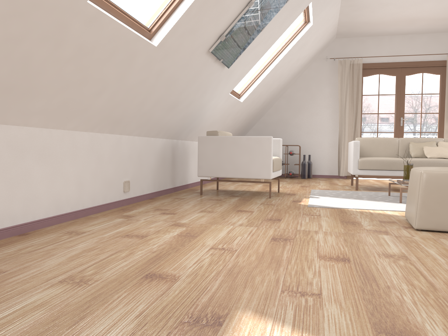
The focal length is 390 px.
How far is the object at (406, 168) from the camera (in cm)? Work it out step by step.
Edges: (403, 155), (408, 181)
True span ≈ 27.6 cm
Span in the image = √((408 − 403)² + (181 − 155)²) = 26 px
Depth = focal length × true span / span in the image = 390 × 27.6 / 26 = 414.0 cm
